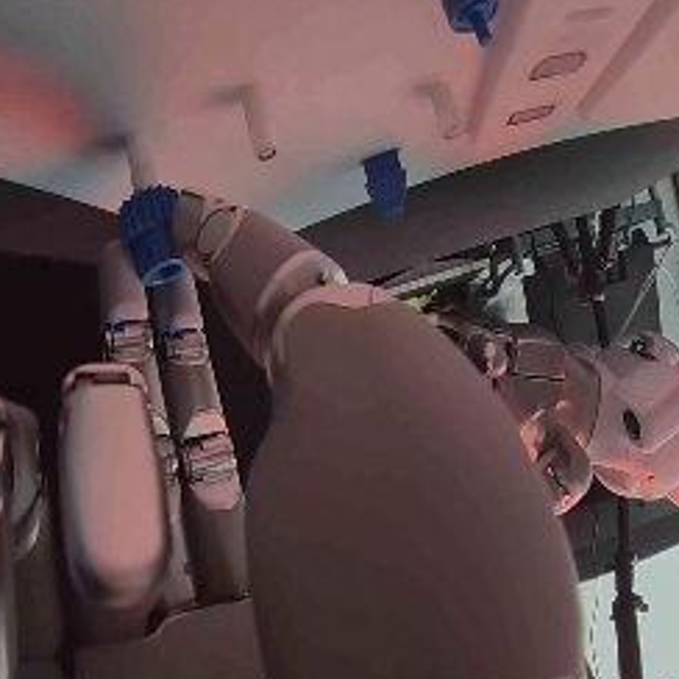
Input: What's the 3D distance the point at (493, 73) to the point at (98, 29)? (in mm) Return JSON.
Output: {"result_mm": 133}
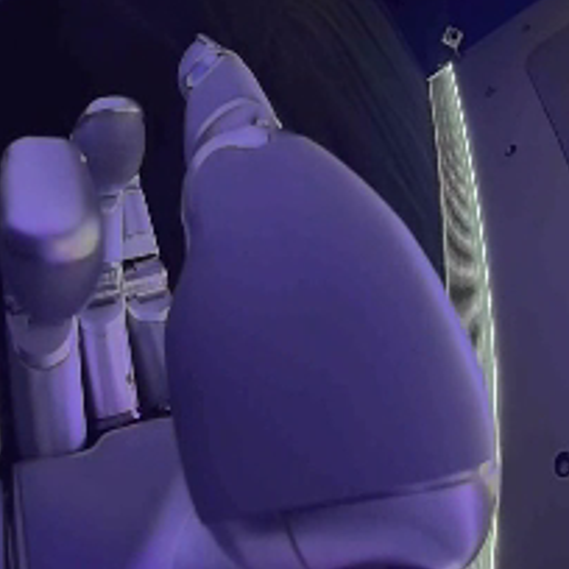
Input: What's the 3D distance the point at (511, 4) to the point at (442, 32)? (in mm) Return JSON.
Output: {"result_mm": 509}
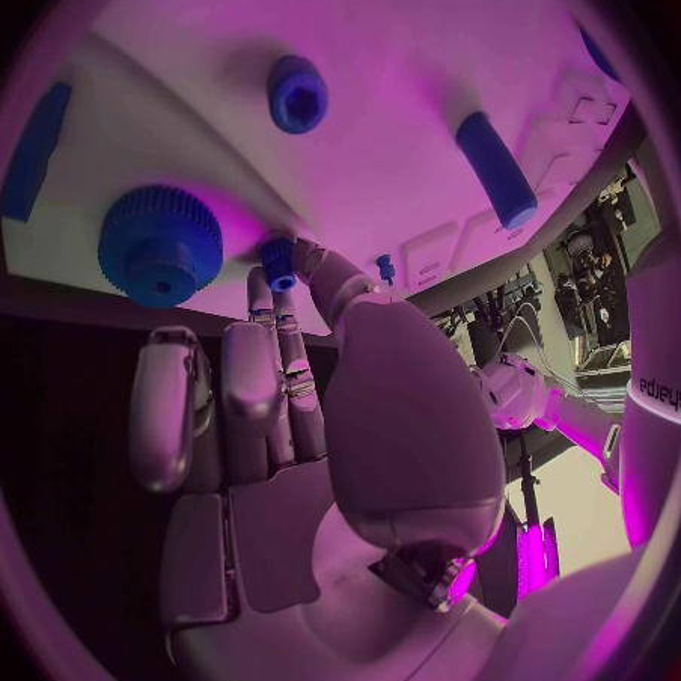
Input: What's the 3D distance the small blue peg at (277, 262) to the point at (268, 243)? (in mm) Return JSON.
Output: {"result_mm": 11}
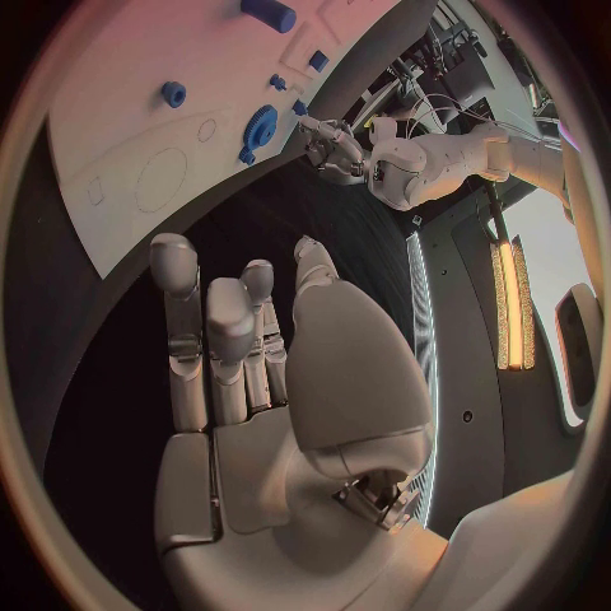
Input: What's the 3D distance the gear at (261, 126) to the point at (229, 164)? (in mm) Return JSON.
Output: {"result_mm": 68}
